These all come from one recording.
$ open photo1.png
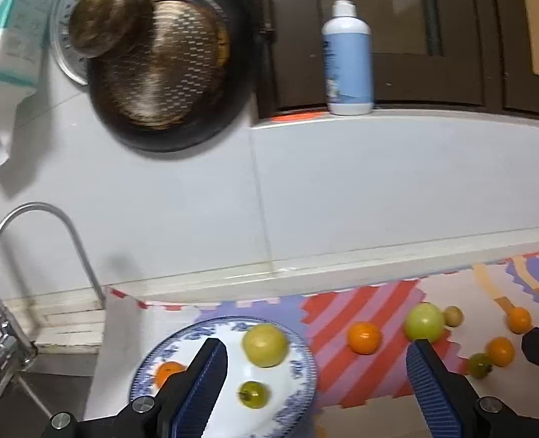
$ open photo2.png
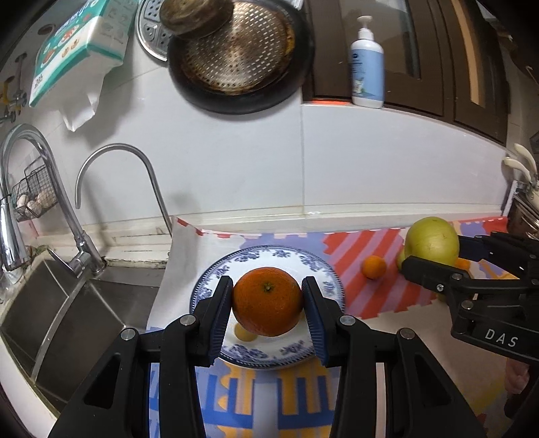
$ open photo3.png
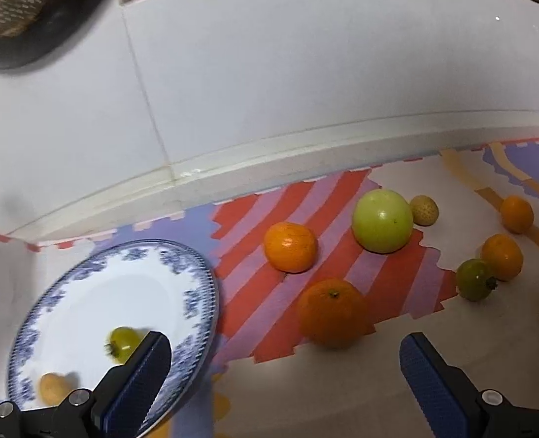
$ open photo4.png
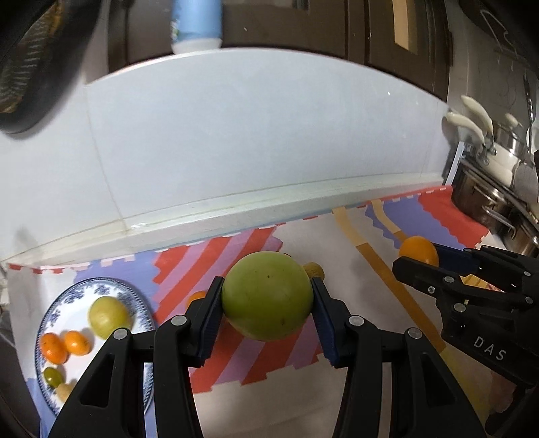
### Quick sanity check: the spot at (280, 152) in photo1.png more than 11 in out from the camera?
yes

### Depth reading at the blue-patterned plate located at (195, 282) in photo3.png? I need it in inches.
9.0

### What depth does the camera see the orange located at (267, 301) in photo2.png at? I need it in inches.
3.9

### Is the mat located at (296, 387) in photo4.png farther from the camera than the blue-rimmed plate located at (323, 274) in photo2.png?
no

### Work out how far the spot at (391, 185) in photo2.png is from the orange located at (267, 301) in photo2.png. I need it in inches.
14.7

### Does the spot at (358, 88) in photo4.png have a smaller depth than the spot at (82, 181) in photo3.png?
yes

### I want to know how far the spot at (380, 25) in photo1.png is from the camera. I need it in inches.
15.0

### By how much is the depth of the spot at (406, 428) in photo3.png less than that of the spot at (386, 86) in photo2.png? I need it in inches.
7.1

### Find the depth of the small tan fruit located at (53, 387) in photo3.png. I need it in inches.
5.8

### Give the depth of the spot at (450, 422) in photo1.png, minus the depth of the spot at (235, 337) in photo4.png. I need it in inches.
-5.0

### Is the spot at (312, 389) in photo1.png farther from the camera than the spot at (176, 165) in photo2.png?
no

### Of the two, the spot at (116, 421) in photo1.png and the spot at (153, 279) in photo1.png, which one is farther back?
spot at (153, 279) in photo1.png

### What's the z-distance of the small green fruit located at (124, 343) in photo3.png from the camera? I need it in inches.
6.7

